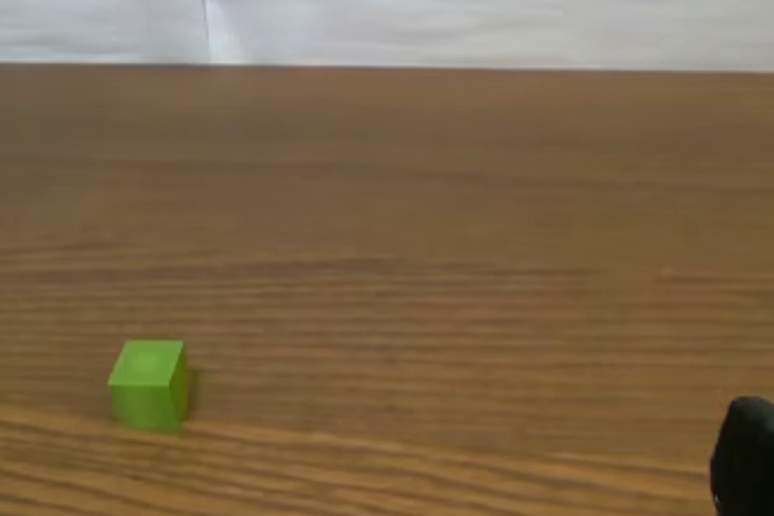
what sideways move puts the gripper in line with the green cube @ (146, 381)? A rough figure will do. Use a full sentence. The lateral offset of the green cube @ (146, 381) from the gripper fingertips is 8 centimeters left.
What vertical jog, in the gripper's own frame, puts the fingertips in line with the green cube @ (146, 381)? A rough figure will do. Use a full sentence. The up/down move of the end effector in its own frame that lines it up with the green cube @ (146, 381) is 14 centimeters down.
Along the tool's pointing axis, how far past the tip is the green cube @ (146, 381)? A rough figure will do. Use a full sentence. The remaining forward travel before the fingers are even with the green cube @ (146, 381) is 17 centimeters.
